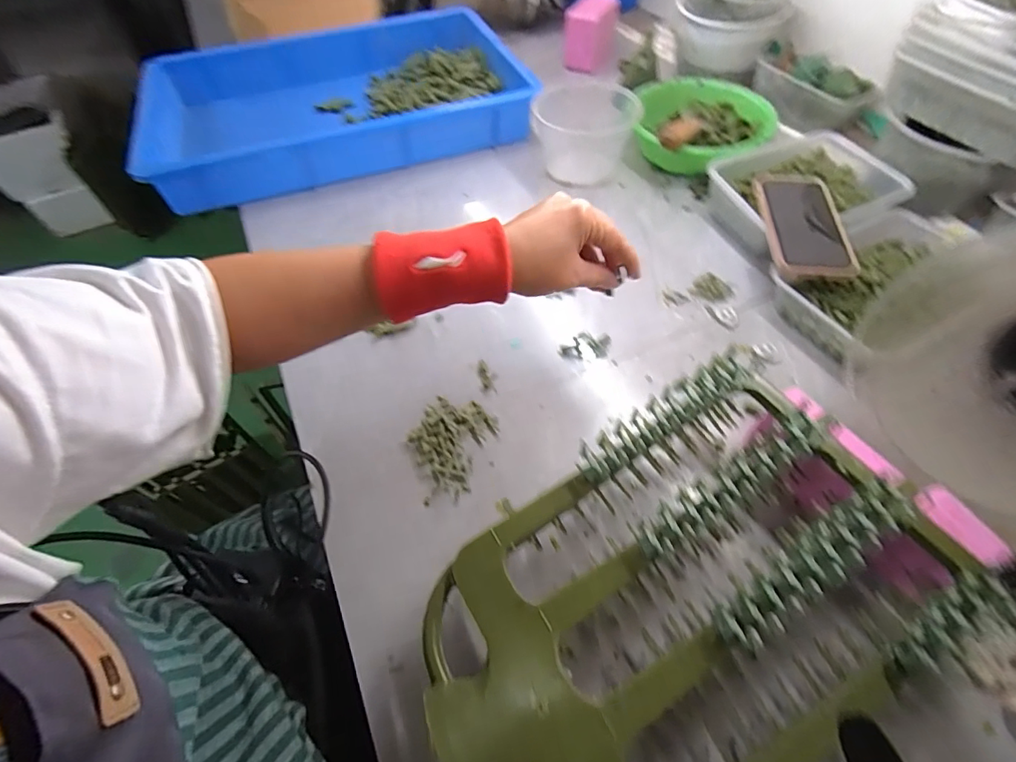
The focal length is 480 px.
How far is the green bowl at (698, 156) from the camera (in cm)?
68.6
